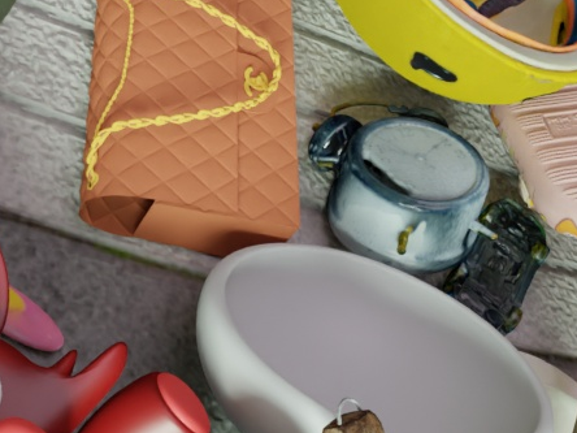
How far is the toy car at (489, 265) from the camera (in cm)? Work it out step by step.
Opposite edges: (532, 211), (474, 312)
Actual size ≈ 6.9 cm
Size in pixels = √((532 - 474)² + (312 - 211)²) = 116 px
Focal length ≈ 1190 px
Distance from the camera = focal length × actual size / size in pixels = 1190 × 6.9 / 116 = 70.8 cm
